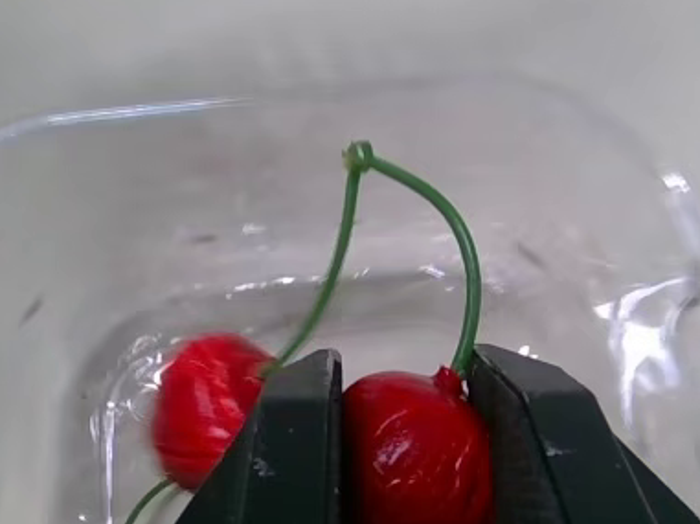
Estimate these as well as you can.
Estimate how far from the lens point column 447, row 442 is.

approximately 7.9 cm

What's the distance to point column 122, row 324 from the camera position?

approximately 19.6 cm

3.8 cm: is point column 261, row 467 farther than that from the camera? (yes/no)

yes

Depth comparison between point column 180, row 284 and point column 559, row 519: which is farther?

point column 180, row 284

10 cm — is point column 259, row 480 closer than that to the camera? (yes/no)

yes

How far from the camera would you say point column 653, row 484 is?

approximately 6.6 cm

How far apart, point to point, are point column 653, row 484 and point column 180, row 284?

approximately 15.4 cm

